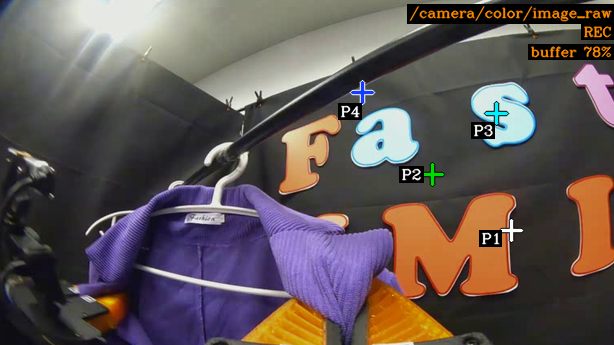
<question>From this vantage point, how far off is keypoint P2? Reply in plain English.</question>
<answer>It's roughly 27.7 in from the lens.</answer>
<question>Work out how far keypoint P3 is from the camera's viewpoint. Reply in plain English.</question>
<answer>Somewhere near 24.5 in.</answer>
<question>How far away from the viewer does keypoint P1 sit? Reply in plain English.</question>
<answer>19.6 in, roughly.</answer>
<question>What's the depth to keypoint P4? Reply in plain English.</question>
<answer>39.4 in from the camera.</answer>
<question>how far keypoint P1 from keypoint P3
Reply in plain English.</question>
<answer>Somewhere around 16.2 in.</answer>
